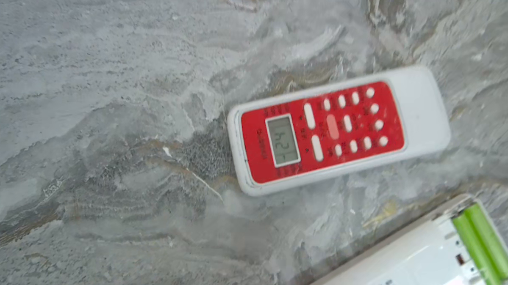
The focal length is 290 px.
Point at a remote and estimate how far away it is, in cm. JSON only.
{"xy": [309, 135], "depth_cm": 17.1}
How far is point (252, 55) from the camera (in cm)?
19.6
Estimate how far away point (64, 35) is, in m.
0.20
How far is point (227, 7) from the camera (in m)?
0.20
